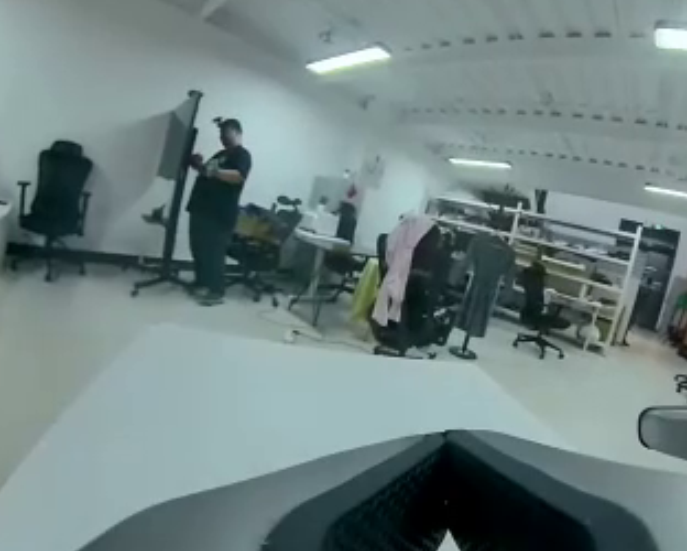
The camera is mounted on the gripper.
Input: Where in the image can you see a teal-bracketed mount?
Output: Can't see any teal-bracketed mount.
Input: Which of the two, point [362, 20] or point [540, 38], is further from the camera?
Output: Point [362, 20].
